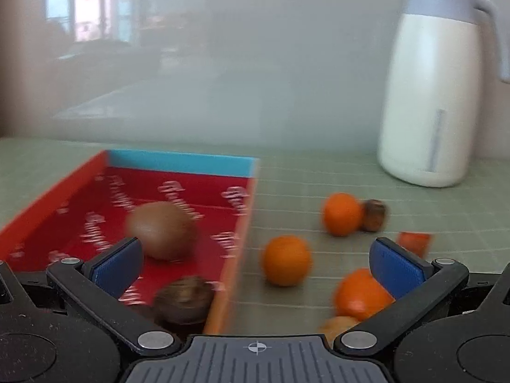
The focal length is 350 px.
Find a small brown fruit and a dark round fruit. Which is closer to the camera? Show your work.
Small brown fruit: pixel (375, 214), depth ≈ 30.6 cm
Dark round fruit: pixel (184, 302), depth ≈ 19.1 cm
Depths: 19.1 < 30.6
Answer: dark round fruit
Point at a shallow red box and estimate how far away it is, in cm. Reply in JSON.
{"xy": [73, 203], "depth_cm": 28.3}
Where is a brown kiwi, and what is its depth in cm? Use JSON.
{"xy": [162, 229], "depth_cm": 24.6}
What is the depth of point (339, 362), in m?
0.054
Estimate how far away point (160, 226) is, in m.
0.248
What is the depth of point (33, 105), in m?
0.569
